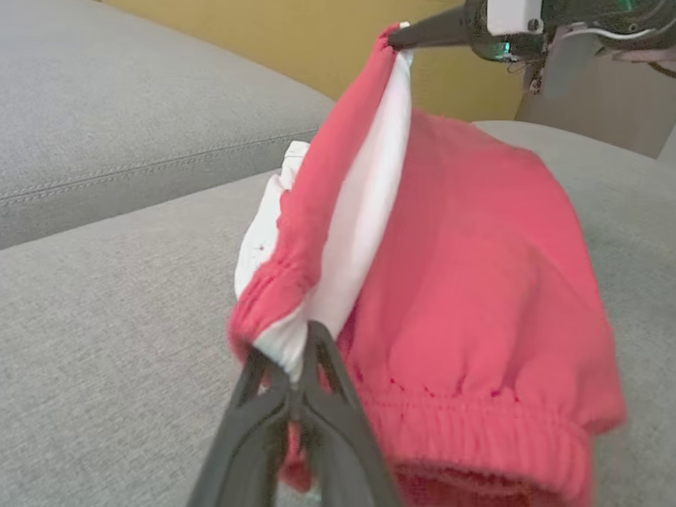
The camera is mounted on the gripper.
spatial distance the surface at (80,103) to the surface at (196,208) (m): 0.27
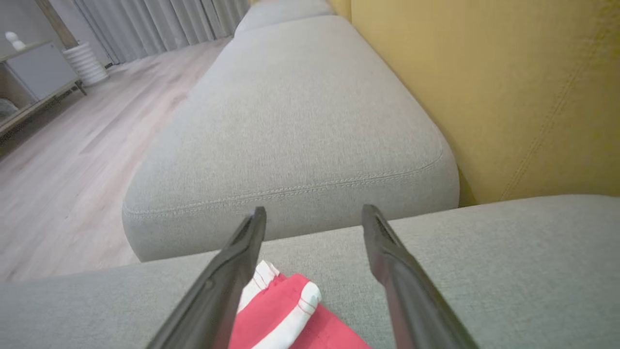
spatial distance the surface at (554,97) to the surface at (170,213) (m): 0.50
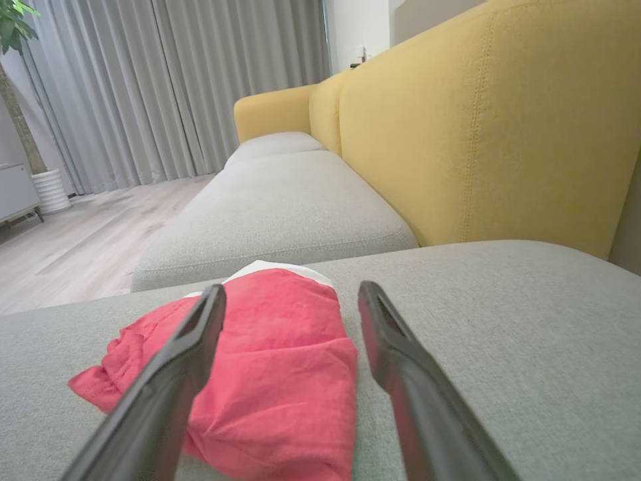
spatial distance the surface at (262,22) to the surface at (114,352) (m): 3.59
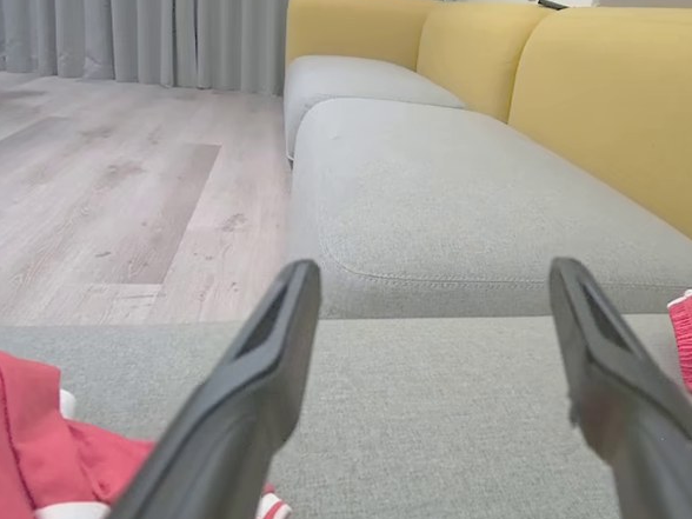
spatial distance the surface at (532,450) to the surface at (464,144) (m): 0.85
